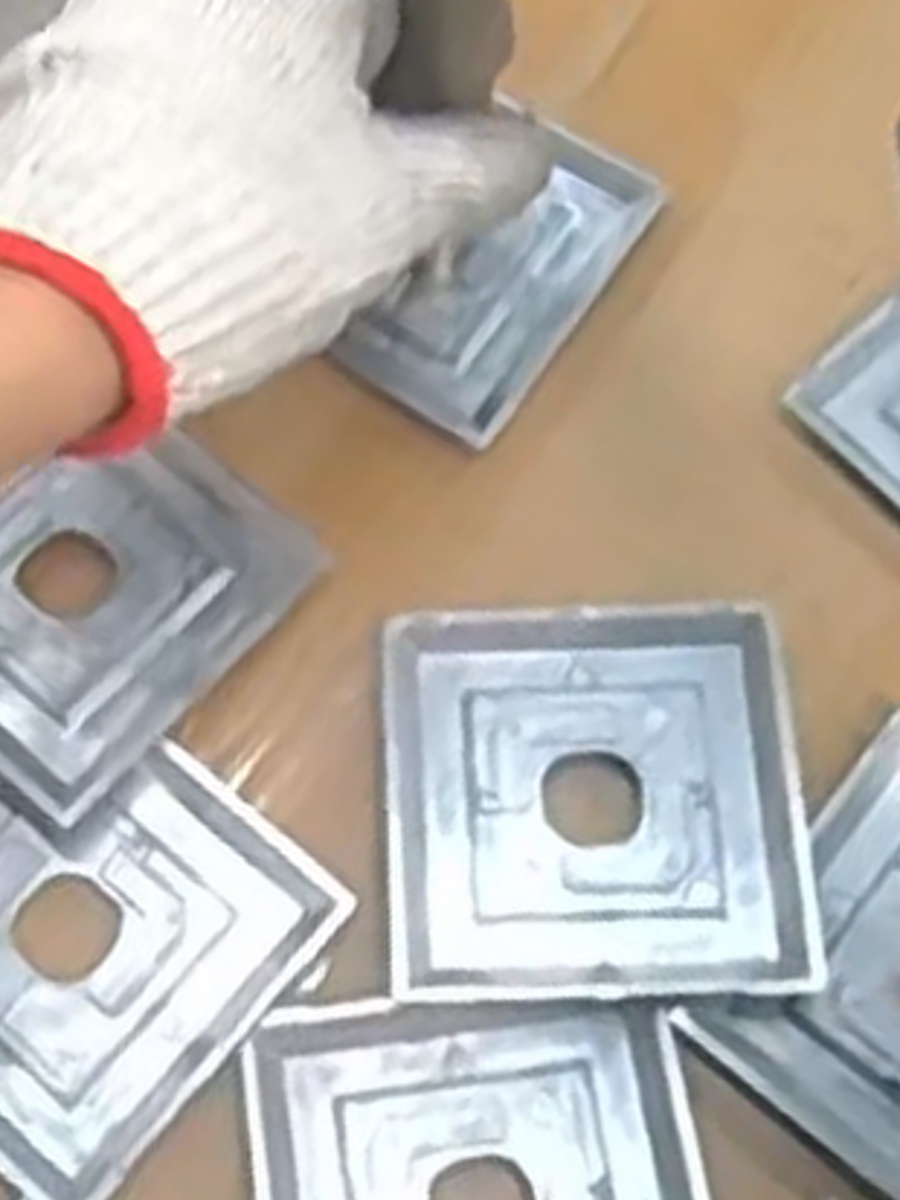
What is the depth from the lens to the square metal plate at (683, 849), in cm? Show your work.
Edges: (384, 803), (803, 803)
Actual size parallel to the image plane ≈ 9.4 cm
Size in the image = 803 - 384 = 419 px
Focal length ≈ 2090 px
Distance = focal length × actual size / size in the image = 2090 × 9.4 / 419 = 46.9 cm
